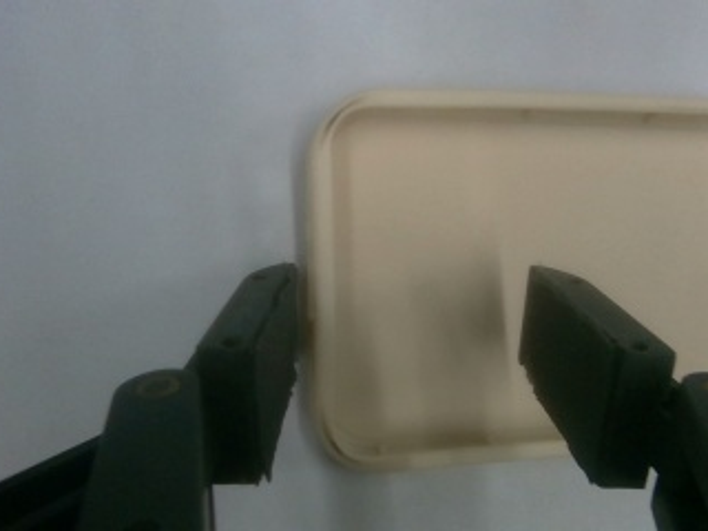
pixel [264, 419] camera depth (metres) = 0.067
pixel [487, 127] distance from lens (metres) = 0.109
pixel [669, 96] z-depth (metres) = 0.113
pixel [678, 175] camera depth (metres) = 0.115
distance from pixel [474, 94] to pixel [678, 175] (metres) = 0.056
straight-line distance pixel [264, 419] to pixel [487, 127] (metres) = 0.080
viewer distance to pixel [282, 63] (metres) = 0.102
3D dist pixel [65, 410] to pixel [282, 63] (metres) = 0.088
